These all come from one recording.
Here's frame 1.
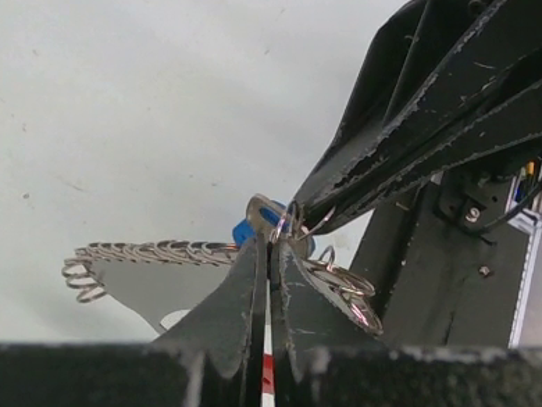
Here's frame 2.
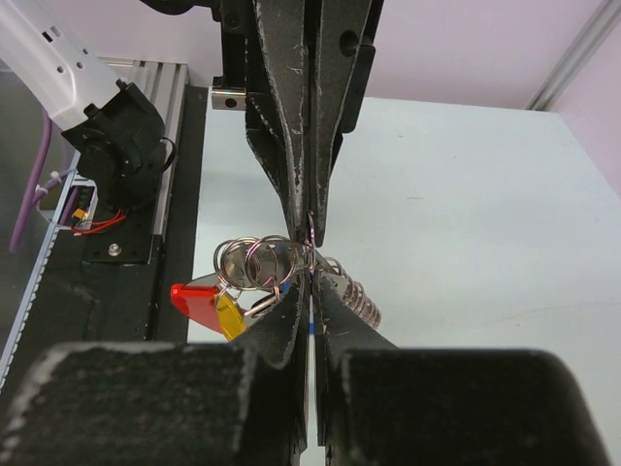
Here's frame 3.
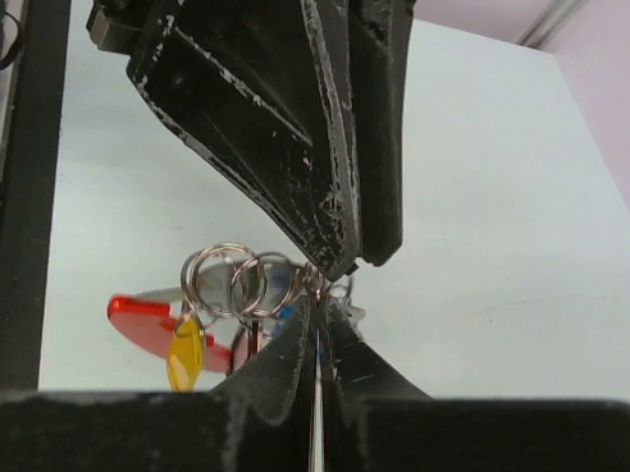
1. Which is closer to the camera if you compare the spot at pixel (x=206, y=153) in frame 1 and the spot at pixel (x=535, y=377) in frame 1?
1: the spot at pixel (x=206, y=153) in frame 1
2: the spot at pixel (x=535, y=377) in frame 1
2
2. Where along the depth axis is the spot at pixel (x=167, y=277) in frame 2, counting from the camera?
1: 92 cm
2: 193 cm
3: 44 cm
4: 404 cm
3
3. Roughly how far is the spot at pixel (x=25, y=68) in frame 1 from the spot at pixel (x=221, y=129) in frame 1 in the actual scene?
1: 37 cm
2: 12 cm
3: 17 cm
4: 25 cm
3
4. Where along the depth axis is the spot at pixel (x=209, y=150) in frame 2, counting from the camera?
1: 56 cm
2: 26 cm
1
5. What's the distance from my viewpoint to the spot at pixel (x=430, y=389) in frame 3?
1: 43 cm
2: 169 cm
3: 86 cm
1
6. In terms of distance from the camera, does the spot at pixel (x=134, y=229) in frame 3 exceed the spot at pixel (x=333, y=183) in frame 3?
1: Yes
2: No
1
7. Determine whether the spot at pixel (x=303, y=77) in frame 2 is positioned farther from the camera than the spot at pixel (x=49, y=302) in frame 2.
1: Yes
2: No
2
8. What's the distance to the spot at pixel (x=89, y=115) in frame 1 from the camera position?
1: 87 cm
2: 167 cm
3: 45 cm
3
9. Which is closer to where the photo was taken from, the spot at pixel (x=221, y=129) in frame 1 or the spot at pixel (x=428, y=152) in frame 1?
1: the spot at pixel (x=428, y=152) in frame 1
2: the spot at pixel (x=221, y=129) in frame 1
1
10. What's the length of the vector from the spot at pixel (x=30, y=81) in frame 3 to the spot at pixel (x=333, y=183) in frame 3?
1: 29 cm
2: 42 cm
2
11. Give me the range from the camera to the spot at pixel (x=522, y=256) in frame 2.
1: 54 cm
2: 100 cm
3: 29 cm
1
